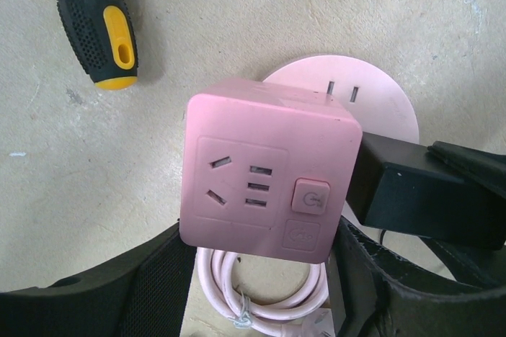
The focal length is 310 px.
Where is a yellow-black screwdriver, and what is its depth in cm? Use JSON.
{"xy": [104, 34], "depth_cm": 14.4}
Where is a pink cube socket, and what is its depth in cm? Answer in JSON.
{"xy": [271, 178], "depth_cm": 10.4}
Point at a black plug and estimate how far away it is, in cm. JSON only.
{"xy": [421, 197], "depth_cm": 12.4}
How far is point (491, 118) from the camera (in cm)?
19.8
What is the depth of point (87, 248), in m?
0.21
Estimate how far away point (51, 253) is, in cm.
21.0
